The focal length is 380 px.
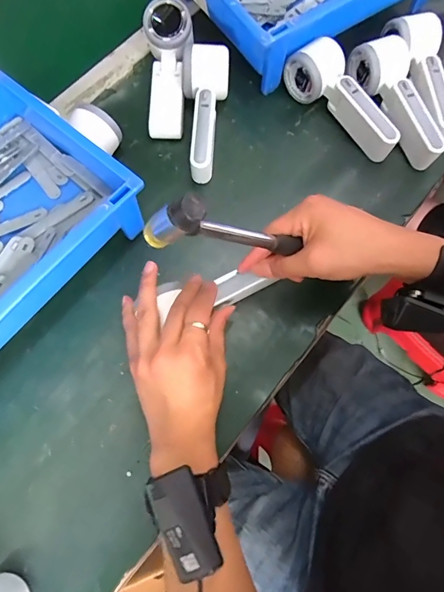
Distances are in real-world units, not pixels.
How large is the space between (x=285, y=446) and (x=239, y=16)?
0.60 meters

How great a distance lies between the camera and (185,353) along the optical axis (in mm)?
305

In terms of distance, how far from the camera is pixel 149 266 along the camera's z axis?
358 millimetres

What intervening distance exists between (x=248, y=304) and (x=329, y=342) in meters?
0.28

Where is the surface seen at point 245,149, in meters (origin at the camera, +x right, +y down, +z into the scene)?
(0.029, -0.186, 0.477)

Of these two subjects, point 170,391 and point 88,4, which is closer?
point 170,391

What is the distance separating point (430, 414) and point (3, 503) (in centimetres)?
53.1

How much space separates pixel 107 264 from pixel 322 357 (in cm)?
36.9

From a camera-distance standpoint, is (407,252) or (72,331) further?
(72,331)

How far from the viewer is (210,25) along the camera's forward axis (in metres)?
0.52

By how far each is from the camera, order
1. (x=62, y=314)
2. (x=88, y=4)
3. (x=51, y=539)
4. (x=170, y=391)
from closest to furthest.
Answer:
(x=170, y=391) → (x=51, y=539) → (x=62, y=314) → (x=88, y=4)

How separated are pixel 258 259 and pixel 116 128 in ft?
0.76

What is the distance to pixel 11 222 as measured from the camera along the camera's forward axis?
1.316 feet

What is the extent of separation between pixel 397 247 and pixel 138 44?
1.530 feet

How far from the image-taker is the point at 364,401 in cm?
54.8

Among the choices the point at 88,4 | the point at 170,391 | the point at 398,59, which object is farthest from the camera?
the point at 88,4

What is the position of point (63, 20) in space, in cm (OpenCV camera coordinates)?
(-46.8, -81.5, 111.6)

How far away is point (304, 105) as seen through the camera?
0.49 metres

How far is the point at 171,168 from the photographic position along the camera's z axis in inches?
18.32

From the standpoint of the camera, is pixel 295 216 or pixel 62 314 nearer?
pixel 295 216

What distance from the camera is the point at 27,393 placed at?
0.39 m

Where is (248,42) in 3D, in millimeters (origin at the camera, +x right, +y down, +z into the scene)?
(31, -298, 444)

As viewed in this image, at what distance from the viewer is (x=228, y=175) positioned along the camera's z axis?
0.47 meters
